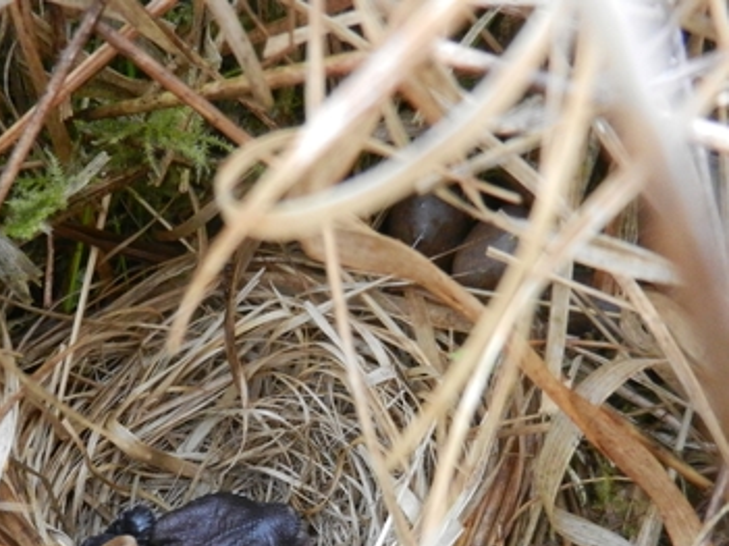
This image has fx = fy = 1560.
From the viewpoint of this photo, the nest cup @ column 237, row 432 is 29 centimetres away.
